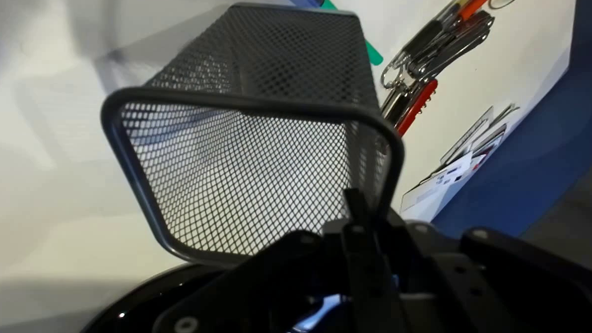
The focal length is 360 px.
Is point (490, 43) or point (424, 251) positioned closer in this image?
point (424, 251)

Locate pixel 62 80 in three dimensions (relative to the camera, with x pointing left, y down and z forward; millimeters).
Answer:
(111, -41, 176)

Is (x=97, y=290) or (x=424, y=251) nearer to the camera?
(x=424, y=251)

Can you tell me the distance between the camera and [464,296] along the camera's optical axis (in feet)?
0.28

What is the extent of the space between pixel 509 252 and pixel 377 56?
223mm

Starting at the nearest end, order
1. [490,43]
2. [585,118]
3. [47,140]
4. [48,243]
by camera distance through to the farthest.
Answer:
[47,140] < [48,243] < [490,43] < [585,118]

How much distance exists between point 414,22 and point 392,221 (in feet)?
0.75

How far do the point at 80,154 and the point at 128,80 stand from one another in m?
0.05

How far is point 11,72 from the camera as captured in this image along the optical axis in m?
0.16

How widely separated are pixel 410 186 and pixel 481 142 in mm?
146

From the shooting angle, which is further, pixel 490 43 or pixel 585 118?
pixel 585 118

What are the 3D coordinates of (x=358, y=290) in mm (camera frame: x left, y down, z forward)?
(-15, 30, 88)

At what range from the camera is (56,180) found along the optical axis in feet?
0.67

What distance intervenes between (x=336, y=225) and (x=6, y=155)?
165 mm

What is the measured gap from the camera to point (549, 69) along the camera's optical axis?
55.6 cm

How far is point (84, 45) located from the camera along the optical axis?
0.17 metres

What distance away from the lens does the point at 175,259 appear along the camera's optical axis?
1.013 ft

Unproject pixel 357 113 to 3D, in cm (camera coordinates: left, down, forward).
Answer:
(-1.7, -1.5, 10.4)

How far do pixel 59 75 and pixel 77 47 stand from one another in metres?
0.02

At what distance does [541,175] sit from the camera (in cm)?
59.3

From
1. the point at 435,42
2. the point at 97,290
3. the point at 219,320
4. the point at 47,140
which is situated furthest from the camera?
the point at 435,42

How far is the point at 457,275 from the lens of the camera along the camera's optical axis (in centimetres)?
9.3

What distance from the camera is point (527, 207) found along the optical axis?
57.5 centimetres
